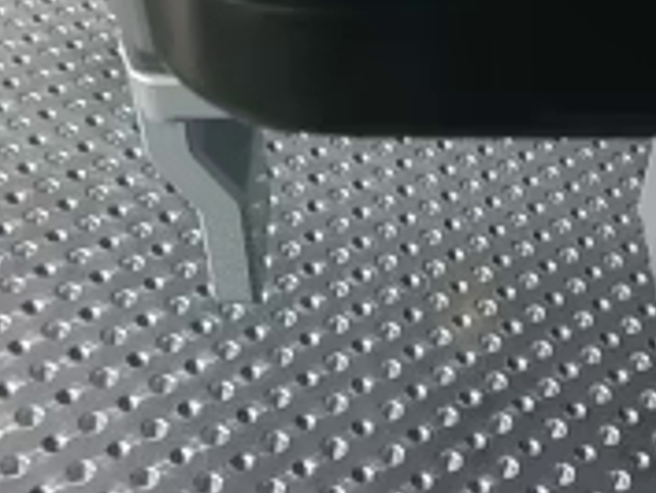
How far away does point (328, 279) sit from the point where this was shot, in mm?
About 446 mm.
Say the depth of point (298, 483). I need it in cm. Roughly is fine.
About 37 cm.
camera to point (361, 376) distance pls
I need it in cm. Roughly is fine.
About 41 cm.
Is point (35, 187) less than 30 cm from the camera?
No.
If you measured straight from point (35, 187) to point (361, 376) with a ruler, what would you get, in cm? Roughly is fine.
About 16 cm.
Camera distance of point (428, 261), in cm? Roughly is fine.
About 46 cm.
